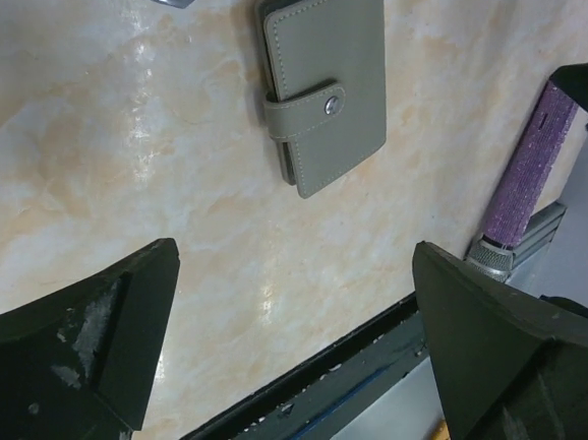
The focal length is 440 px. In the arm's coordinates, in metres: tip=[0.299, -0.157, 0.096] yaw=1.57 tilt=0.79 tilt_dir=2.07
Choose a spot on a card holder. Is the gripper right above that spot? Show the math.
Card holder: at (318, 17)
Where the gripper would land: (174, 171)
Gap right in the image ~ 0.068 m
Gap up in the image ~ 0.063 m
Image right, in the arm's axes = (cos(yaw), sin(yaw)) = (cos(1.57), sin(1.57)) = (0.001, 1.000)
Image up, in the arm's axes = (-sin(yaw), cos(yaw)) = (-1.000, 0.001)
Move = gap right * image right + gap up * image up = 0.068 * (0.001, 1.000) + 0.063 * (-1.000, 0.001) = (-0.063, 0.068) m
Goal = tip + move = (0.299, -0.157) + (-0.063, 0.068) = (0.236, -0.089) m
Length of the move = sqrt((-0.063)**2 + 0.068**2) = 0.093 m
Lined up (within 0.02 m)? 0.093 >= 0.02, so no
